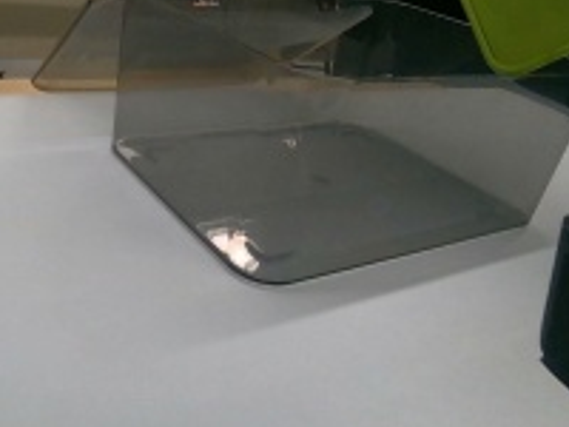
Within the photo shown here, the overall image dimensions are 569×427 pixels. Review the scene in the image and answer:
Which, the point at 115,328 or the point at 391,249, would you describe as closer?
the point at 115,328

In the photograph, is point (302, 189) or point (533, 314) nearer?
point (302, 189)

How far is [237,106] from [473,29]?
0.620ft

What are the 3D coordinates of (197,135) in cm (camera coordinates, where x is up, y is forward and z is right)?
(3.7, 29.0, -4.2)

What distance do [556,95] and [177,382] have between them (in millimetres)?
252

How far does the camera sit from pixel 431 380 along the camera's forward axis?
25.2cm

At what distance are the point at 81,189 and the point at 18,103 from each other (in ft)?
0.414

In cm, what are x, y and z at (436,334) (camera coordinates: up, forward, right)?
(-5.2, 28.0, 6.4)

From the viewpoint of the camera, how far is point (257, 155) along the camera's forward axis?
25.9 cm

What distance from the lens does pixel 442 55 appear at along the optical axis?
44.0cm

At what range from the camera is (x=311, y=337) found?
0.843 ft

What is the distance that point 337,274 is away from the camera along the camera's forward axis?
0.303m

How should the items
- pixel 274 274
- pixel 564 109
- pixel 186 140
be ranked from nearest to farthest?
1. pixel 274 274
2. pixel 186 140
3. pixel 564 109

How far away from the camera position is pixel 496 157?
1.122 feet

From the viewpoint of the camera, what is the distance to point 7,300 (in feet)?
0.750

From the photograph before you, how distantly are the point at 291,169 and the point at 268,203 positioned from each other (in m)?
0.019

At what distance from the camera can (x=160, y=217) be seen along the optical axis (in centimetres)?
31.3

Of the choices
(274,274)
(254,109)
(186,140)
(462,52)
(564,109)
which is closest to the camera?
(254,109)

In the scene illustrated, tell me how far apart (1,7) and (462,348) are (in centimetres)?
135.2

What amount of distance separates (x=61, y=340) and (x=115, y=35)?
0.753ft

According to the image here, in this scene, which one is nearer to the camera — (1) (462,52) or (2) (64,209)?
(2) (64,209)

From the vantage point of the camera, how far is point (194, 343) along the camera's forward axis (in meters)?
0.235

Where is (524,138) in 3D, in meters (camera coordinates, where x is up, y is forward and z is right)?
(0.040, 0.350, 0.125)
